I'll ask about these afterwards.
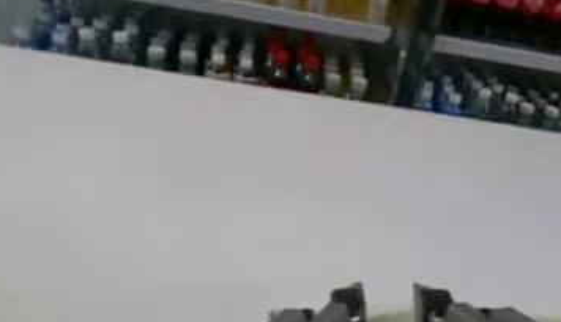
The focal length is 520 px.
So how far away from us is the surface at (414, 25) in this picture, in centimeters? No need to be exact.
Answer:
118 centimeters.
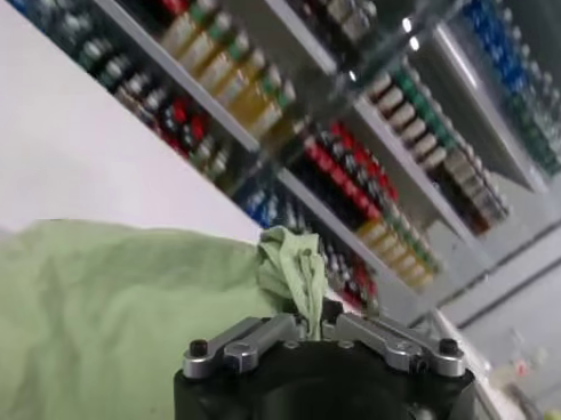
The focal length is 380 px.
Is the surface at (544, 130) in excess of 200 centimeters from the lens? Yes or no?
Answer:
No.
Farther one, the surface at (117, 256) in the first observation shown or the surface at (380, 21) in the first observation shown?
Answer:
The surface at (380, 21) in the first observation shown.
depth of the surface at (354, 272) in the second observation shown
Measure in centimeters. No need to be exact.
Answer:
166 centimeters.
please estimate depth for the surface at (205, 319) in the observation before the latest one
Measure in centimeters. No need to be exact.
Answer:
29 centimeters.
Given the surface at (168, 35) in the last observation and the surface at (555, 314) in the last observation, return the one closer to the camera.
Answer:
The surface at (168, 35) in the last observation.
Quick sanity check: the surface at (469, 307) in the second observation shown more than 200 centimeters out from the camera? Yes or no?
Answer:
Yes.
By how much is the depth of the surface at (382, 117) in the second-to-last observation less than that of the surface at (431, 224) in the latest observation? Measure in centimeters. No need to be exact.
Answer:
136 centimeters.
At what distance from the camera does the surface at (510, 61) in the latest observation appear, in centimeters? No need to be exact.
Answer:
133 centimeters.
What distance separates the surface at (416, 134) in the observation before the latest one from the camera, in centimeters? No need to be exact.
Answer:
55 centimeters.
